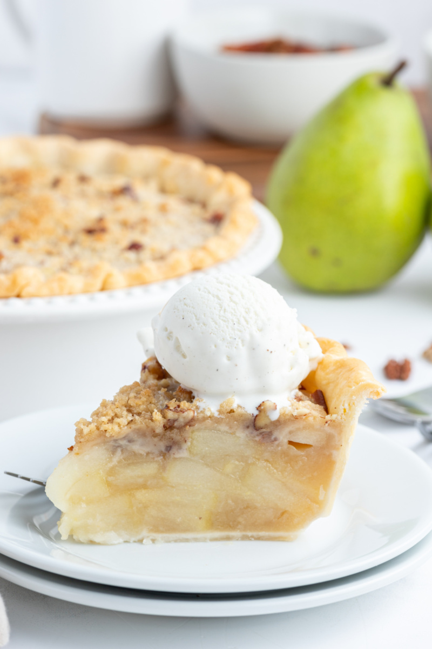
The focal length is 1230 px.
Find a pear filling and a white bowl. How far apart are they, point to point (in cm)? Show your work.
Pear filling: pixel (195, 489), depth: about 42.4 cm
White bowl: pixel (270, 77), depth: about 85.2 cm
Offset in the image plane: about 23.2 cm
Depth offset = 85.2 - 42.4 = 42.8 cm
Straight-line distance = sqrt(offset in the image plane^2 + depth offset^2) = sqrt(23.2^2 + 42.8^2) = 48.7 cm
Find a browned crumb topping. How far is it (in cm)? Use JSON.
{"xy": [178, 410], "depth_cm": 41.7}
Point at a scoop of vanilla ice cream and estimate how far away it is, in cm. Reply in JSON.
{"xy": [234, 342], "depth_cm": 42.1}
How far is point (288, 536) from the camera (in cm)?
41.8
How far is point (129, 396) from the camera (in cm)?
43.2
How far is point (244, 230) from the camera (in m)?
0.609
